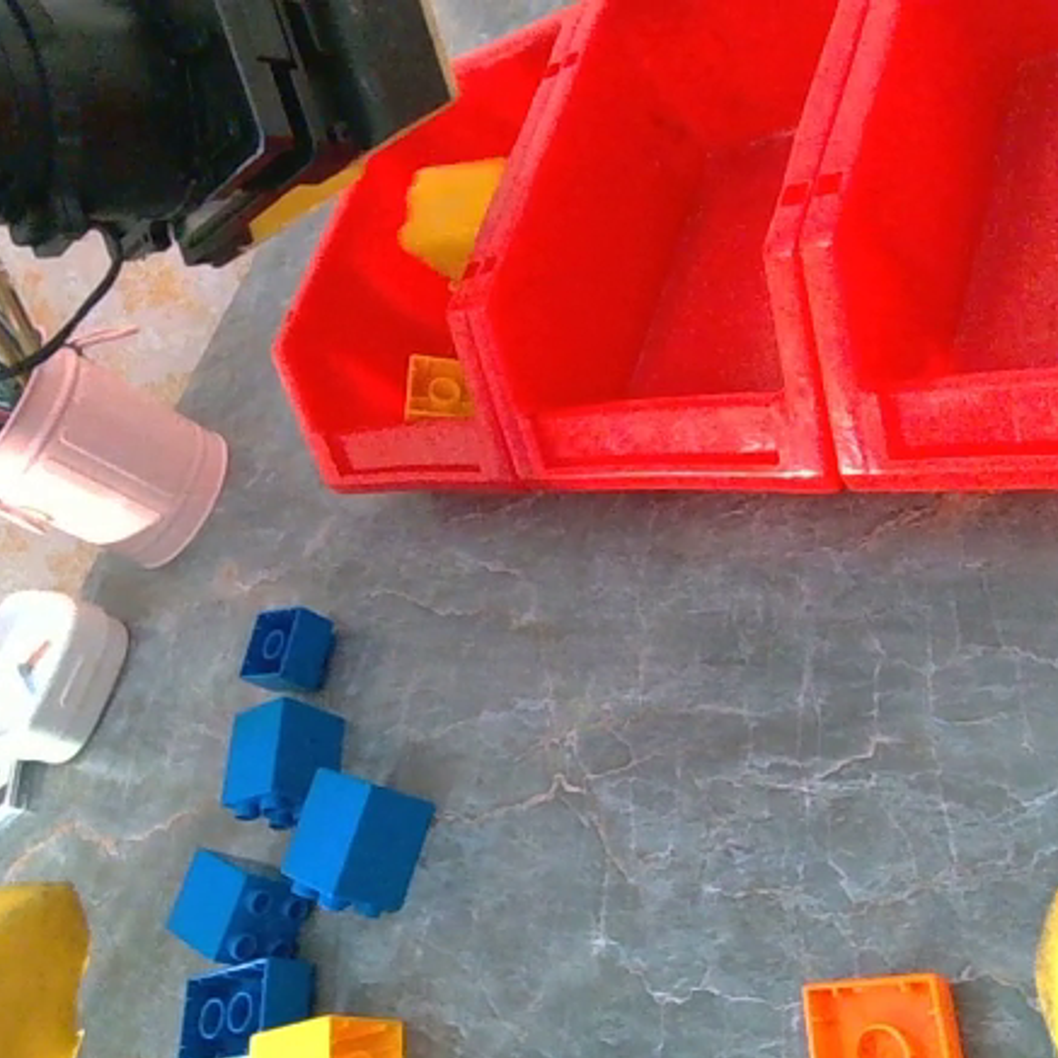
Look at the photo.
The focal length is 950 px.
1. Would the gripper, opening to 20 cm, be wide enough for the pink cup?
yep
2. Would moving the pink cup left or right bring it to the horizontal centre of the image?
right
